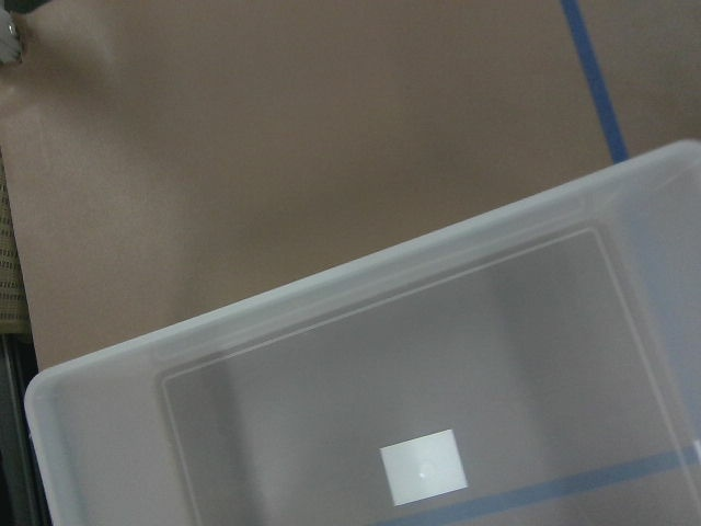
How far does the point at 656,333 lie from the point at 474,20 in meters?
0.229

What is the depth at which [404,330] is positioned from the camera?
12.49 inches

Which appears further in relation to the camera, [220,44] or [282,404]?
[220,44]

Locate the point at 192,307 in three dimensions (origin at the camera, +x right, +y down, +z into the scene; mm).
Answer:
(-104, 27, 334)

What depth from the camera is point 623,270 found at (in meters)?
0.309

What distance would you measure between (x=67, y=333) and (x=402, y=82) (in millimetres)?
279

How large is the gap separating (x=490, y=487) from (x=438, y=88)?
25.1 cm

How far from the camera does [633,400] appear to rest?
30.1cm

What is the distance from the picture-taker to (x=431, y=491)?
0.305 metres

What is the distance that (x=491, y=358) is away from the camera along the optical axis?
31.0 cm

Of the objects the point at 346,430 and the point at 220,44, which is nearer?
the point at 346,430

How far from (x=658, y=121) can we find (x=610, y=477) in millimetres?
220

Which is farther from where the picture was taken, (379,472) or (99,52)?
(99,52)

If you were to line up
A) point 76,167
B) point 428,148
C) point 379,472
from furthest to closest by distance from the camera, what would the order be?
1. point 76,167
2. point 428,148
3. point 379,472

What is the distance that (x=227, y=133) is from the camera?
1.133ft

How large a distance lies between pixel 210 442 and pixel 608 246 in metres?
0.275

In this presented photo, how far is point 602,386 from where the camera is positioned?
303mm

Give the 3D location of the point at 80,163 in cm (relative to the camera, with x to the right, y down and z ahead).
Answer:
(-18.8, -7.1, 35.3)

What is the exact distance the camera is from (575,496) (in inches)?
11.71

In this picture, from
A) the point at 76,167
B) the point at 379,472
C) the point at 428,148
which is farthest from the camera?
the point at 76,167

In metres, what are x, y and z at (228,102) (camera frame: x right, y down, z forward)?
(-0.084, -0.112, 0.348)

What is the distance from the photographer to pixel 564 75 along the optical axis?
328 mm

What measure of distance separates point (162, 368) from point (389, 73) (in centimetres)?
24.4
